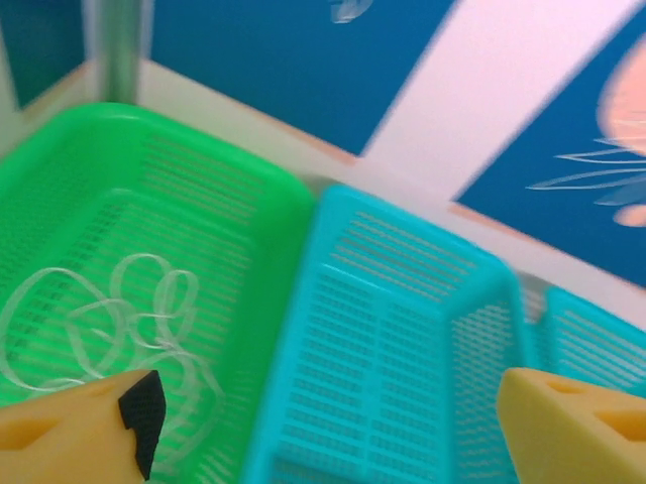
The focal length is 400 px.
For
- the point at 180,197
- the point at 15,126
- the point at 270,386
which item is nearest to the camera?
the point at 270,386

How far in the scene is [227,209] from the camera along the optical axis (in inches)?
18.05

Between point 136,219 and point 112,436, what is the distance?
1.295ft

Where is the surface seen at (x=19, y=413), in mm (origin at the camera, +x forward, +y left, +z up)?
(72, 56, -32)

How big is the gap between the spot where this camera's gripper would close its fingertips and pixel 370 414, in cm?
34.7

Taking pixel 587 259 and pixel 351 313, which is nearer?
pixel 351 313

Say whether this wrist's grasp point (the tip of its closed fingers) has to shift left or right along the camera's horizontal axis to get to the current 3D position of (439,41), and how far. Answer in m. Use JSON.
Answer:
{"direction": "right", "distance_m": 0.101}

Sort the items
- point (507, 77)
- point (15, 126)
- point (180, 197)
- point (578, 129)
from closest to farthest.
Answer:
point (15, 126), point (507, 77), point (578, 129), point (180, 197)

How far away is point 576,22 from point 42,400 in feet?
1.361

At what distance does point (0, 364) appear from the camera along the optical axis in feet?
1.005

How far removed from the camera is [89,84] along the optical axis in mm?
386

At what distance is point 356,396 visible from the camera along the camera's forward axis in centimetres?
41.1

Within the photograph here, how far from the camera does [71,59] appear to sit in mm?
347

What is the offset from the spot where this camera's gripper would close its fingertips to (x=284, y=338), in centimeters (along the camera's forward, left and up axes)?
(21.0, 3.2, -3.9)

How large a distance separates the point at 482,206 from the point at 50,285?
1.505 ft

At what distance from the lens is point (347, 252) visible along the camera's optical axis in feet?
1.595

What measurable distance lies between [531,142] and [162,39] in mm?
385

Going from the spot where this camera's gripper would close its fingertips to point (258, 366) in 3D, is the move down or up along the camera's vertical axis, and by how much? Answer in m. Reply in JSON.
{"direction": "down", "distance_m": 0.064}

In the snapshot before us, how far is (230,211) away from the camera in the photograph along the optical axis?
0.459 meters

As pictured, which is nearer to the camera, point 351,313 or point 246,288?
point 246,288

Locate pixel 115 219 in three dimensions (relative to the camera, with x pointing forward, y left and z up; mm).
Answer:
(419, 221, 23)

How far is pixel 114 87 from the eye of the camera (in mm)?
410

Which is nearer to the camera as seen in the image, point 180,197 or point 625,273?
point 180,197

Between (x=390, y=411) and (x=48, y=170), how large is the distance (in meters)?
0.399

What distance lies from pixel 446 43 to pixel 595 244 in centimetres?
32.1

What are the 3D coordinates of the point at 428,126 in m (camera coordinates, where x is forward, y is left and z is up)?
(0.410, -0.109, 0.119)

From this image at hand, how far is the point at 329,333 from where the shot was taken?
0.443 m
